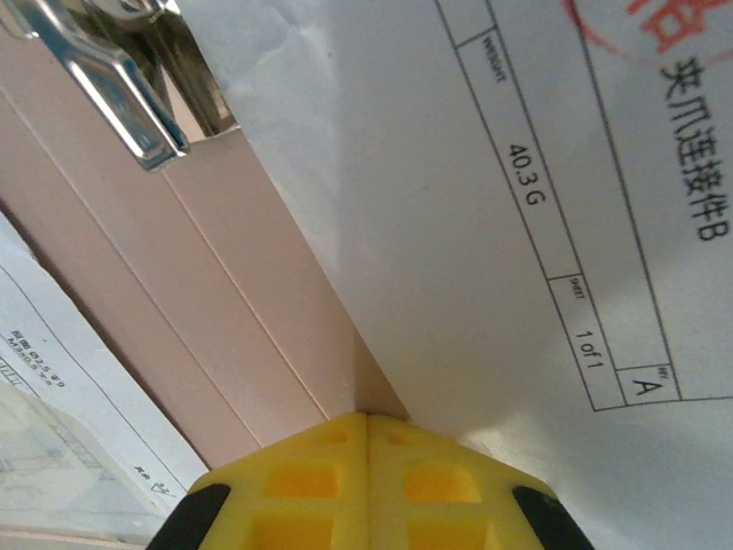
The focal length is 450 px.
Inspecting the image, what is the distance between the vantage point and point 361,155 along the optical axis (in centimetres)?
6.2

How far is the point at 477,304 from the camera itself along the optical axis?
0.068 meters

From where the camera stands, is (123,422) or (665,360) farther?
(123,422)

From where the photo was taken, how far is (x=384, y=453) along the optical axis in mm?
73

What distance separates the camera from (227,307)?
0.281 ft

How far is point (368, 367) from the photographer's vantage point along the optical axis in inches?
3.25

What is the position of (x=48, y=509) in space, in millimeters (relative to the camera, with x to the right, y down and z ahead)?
(-126, 94, 178)

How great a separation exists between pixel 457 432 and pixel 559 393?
0.069 feet

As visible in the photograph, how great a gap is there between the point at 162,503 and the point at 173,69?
5.27 inches

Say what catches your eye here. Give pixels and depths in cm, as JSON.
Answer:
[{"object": "metal clip", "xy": [115, 57], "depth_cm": 5.5}, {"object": "bare folder card", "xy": [172, 287], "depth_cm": 8.8}]

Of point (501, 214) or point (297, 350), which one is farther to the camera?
point (297, 350)

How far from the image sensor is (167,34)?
0.058m

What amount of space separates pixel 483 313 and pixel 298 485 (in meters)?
0.040

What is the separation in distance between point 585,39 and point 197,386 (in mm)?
97

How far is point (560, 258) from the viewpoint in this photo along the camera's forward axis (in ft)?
0.198

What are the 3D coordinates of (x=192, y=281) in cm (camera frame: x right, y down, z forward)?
(-3.2, 0.1, 8.5)

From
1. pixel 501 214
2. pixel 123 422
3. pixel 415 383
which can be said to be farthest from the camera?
pixel 123 422

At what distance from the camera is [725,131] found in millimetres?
48
